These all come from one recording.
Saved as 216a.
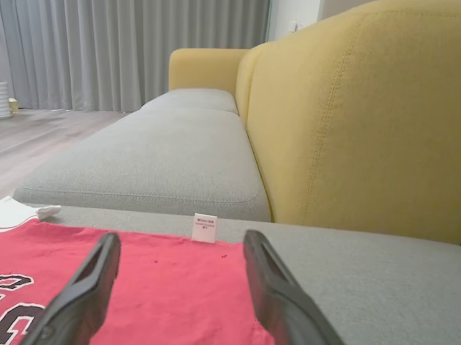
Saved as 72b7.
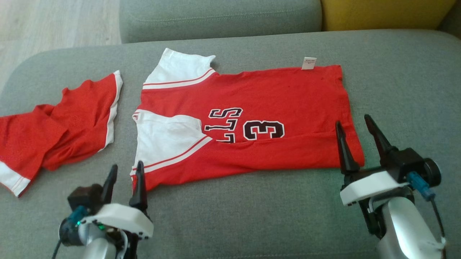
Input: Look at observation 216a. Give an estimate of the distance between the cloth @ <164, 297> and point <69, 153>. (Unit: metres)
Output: 0.619 m or so.
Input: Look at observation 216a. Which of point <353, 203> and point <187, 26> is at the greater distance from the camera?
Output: Point <187, 26>.
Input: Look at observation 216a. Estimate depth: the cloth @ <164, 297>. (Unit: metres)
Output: Around 0.248 m.
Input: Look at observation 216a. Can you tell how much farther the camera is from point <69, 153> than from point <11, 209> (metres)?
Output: Just about 0.344 m.
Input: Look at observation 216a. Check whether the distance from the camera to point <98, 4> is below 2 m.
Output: No.
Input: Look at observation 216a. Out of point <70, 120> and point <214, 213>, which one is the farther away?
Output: Farther: point <70, 120>
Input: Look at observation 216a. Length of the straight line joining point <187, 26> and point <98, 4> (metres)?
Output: Estimated: 1.006 m.
